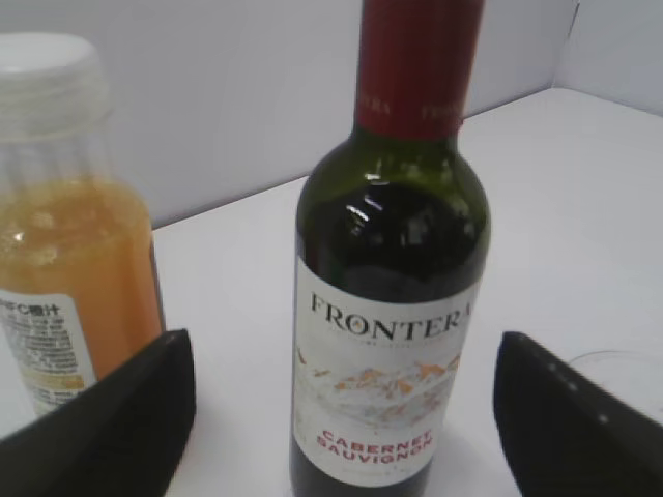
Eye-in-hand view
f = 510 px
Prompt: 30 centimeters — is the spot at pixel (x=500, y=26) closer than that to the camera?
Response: nope

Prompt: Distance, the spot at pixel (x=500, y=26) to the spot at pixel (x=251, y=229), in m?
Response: Roughly 0.434 meters.

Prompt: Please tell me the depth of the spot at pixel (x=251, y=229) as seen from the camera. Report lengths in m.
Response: The spot at pixel (x=251, y=229) sits about 0.443 meters away.

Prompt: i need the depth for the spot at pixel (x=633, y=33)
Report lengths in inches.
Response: Approximately 27.9 inches.

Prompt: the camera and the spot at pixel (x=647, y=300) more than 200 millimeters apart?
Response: yep

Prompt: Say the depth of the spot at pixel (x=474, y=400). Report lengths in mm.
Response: About 288 millimeters.

